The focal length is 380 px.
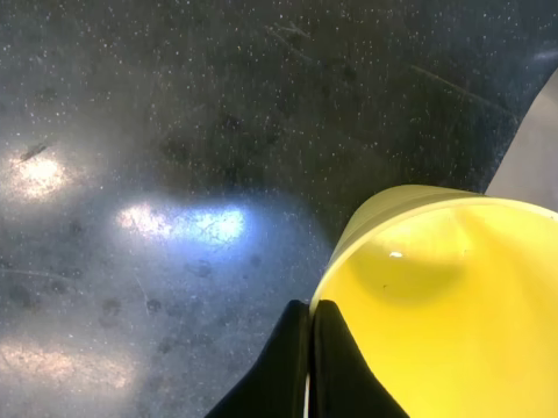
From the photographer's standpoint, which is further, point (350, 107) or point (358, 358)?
point (350, 107)

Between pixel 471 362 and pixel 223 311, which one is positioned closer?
pixel 471 362

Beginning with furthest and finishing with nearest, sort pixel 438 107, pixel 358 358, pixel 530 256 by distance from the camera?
pixel 438 107 > pixel 530 256 > pixel 358 358

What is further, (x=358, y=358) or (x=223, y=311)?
(x=223, y=311)

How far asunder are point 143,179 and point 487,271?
134mm

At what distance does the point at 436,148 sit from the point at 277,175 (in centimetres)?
7.0

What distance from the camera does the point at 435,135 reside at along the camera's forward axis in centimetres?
15.7

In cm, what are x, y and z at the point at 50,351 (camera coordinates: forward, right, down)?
(16.1, -9.6, 6.0)

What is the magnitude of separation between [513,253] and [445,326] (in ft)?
0.120

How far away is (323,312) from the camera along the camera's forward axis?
0.089m

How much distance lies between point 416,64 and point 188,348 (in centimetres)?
15.6

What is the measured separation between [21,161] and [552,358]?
187mm

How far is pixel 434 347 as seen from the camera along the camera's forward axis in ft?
0.436

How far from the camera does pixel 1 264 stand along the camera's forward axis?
0.146 m

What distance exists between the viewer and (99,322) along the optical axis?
0.526 ft

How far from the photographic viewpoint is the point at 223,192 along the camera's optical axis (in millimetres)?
150

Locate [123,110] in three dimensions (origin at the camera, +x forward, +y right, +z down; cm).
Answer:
(13.4, -5.4, -3.4)

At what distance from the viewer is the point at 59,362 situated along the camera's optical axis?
16.3 cm

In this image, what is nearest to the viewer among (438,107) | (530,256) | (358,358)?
(358,358)

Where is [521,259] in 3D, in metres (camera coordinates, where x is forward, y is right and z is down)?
(0.122, 0.081, 0.017)

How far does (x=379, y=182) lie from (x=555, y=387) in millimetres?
92

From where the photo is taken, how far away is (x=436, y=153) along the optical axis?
160 mm

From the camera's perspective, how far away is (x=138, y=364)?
17.0 cm
